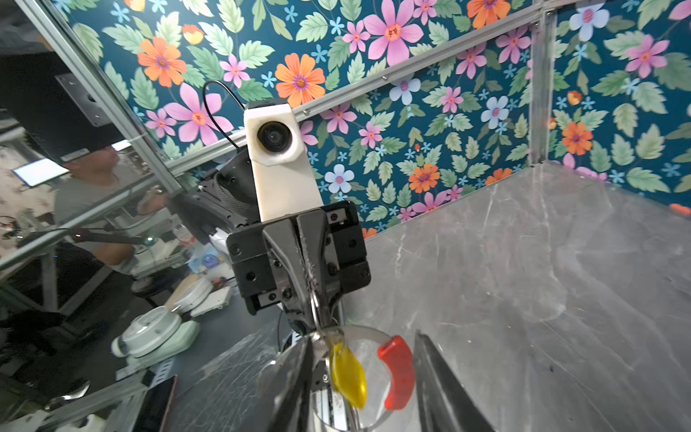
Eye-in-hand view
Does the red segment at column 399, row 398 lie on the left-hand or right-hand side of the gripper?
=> Right.
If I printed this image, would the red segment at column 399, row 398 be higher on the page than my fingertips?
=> No.
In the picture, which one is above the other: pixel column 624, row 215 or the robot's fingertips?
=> Pixel column 624, row 215.
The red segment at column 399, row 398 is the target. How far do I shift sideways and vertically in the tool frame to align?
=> 21 mm to the right, then 57 mm down.
